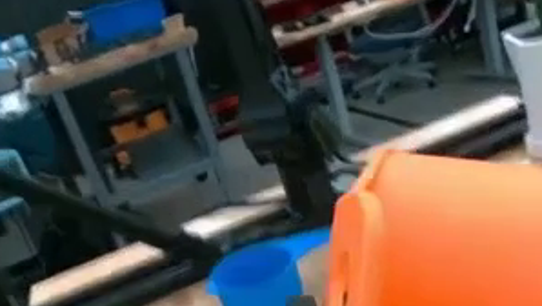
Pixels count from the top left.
Which is closer: the round-bowled orange plastic measuring cup at (473, 281), the point at (179, 193)?
The round-bowled orange plastic measuring cup at (473, 281) sits closer.
The point at (442, 10) and the point at (91, 161): which of them is farther from the lens?
The point at (442, 10) is the farther one.
Tell me the distance between the camera and the point at (530, 297).
Roughly 0.12 metres from the viewpoint.
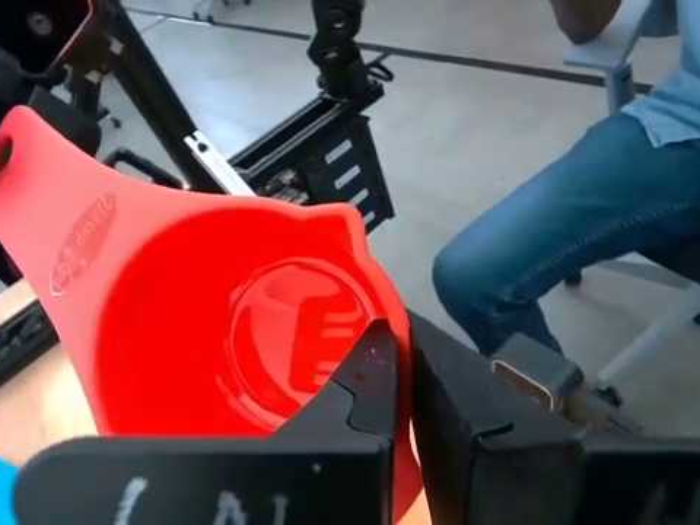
Which is closer: the point at (165, 80), the point at (175, 331)?
The point at (175, 331) sits closer.
The handle at (25, 161) and the point at (293, 161): which of them is farther from the lens?
The point at (293, 161) is the farther one.
Tell me the distance between the camera and the point at (441, 178).
Roughly 1.78 metres from the viewpoint.
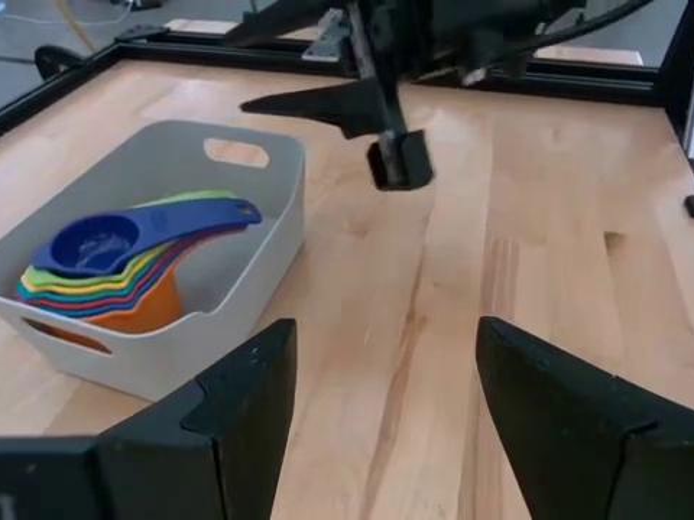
Which is closer: the colourful plastic measuring cups at (116, 267), the point at (18, 140)?
The colourful plastic measuring cups at (116, 267) sits closer.
The pale grey plastic basket at (279, 233) and the point at (592, 64): which of them is farther from the lens?
The point at (592, 64) is the farther one.
Tell me the distance between the camera and the point at (420, 100).
Roughly 0.56 metres from the viewpoint.
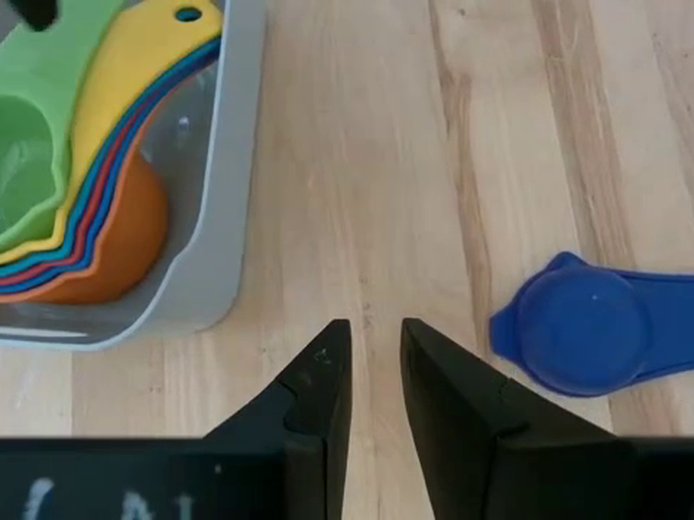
Which is closer: the point at (282, 101), the blue measuring cup at (655, 331)?
The blue measuring cup at (655, 331) sits closer.
The point at (424, 152) and the basket at (221, 188): which of them is farther from the lens?
The point at (424, 152) is the farther one.
Tell me the distance between the camera and the point at (340, 148).
Roughly 0.22 metres from the viewpoint.
